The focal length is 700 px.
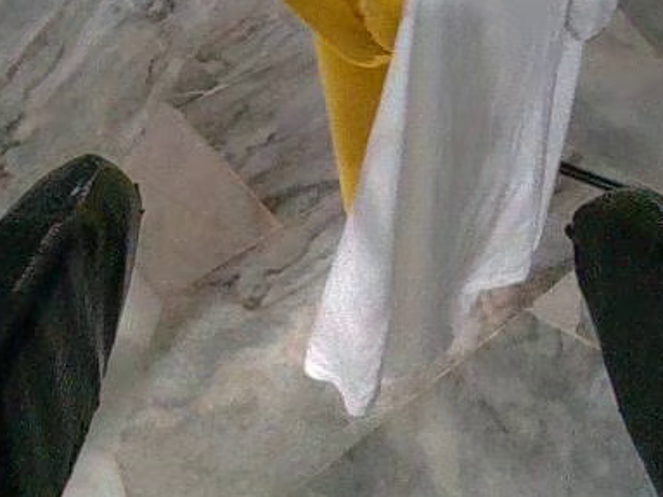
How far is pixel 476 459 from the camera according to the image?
2.760 ft

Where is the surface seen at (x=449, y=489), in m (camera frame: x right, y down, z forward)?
(0.130, 0.267, 0.822)

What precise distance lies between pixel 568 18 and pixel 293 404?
1.890 ft

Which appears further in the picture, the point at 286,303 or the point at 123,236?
the point at 286,303

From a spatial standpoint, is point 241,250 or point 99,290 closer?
point 99,290

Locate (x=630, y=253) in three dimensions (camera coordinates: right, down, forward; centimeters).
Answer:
(3.7, 0.1, 9.0)

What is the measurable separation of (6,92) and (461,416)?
880 millimetres

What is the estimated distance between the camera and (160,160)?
42.08 inches

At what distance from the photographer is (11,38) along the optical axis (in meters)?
1.215

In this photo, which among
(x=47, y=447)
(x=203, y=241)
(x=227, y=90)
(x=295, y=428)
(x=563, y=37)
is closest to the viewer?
(x=47, y=447)

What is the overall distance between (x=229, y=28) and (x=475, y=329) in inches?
27.54

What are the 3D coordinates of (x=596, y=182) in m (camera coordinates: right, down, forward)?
(0.390, -0.098, 1.050)

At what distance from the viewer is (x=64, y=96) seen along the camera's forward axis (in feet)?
3.735

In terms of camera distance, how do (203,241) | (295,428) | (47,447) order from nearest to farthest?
(47,447) → (295,428) → (203,241)

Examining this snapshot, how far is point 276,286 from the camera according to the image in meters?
0.955

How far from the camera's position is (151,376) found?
0.882 metres

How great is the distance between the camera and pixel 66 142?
108.3cm

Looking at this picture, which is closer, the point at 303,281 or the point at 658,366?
the point at 658,366

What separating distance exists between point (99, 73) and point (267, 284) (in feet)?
1.693

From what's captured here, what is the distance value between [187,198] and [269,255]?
15.9 centimetres

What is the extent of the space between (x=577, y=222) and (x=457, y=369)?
32.14 inches

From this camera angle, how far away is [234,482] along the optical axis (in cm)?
81.9

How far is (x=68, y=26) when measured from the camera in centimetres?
123.9
